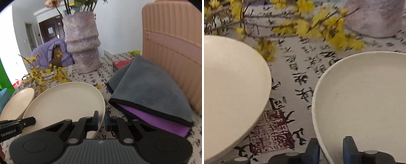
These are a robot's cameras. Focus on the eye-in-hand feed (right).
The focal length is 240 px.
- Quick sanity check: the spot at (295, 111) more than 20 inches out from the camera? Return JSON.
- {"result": false}
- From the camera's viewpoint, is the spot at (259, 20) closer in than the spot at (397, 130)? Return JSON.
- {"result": false}
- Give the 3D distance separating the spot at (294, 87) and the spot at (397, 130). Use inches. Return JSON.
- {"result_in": 4.6}
